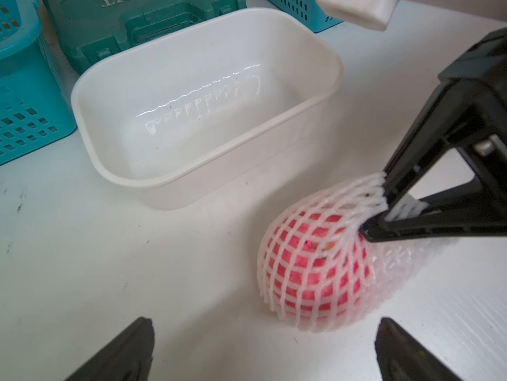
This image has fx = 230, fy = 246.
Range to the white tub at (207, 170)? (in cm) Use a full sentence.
The camera is separated from the white tub at (207, 170) by 19.3 cm.
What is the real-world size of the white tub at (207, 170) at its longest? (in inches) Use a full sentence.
The physical length of the white tub at (207, 170) comes to roughly 9.4 in.
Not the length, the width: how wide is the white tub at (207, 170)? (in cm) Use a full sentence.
The width of the white tub at (207, 170) is 16.3 cm.
